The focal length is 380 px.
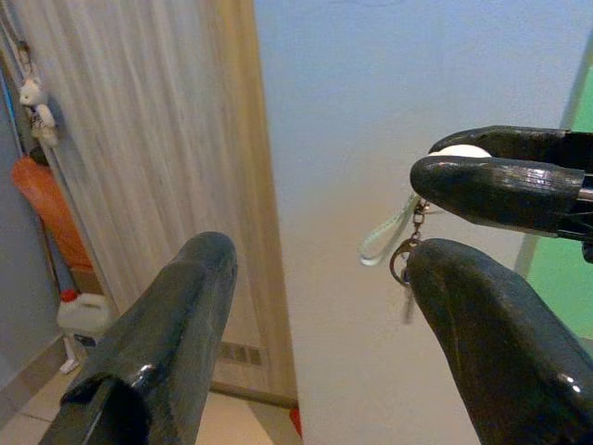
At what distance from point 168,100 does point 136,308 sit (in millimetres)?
594

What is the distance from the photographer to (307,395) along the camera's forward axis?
60.0 centimetres

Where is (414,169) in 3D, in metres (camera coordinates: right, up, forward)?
(0.050, 0.023, 0.164)

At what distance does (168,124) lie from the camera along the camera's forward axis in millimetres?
616

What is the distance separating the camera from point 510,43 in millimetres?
300

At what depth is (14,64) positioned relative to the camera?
0.628 meters

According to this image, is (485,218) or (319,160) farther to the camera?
(319,160)

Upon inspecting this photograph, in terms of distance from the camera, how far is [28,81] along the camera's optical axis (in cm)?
62.3

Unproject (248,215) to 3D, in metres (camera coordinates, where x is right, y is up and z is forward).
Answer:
(-0.090, 0.013, 0.660)

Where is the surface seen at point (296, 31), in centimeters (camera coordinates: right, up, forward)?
(-0.4, 17.8, 35.0)

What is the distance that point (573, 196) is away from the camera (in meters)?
0.132

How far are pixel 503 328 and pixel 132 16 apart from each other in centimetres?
64.0

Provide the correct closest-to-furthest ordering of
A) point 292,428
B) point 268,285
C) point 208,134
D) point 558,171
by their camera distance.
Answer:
point 558,171 < point 208,134 < point 268,285 < point 292,428

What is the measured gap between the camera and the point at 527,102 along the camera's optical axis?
31.6 centimetres

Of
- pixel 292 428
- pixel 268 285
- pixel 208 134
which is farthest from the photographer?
pixel 292 428

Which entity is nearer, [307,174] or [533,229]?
[533,229]

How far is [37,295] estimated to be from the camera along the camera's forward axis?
948 mm

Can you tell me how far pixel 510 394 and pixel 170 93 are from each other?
619 millimetres

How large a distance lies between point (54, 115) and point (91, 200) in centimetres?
16.9

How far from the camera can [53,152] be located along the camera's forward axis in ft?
2.305

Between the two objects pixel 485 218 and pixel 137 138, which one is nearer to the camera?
pixel 485 218

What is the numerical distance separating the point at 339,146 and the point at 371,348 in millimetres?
291
